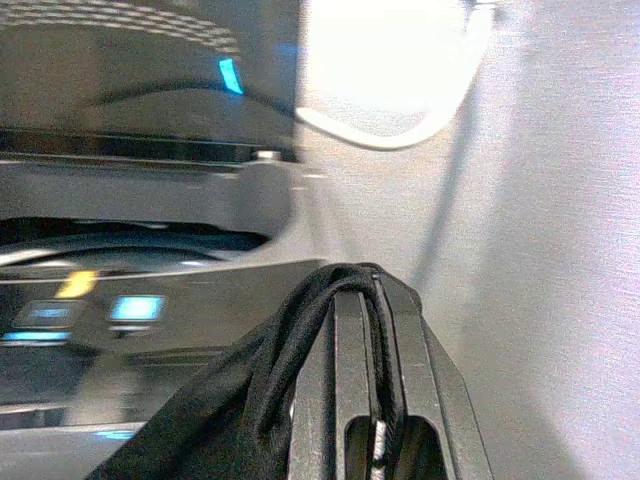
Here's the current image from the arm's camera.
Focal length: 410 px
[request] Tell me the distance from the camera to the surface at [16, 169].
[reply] 478 mm
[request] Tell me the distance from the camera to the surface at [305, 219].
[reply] 320 mm
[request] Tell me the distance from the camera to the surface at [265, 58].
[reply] 479 mm
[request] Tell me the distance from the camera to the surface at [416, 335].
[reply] 81 mm
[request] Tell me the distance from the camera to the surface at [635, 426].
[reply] 422 mm
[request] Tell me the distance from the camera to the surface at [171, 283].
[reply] 228 mm
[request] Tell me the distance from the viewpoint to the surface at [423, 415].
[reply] 66 mm
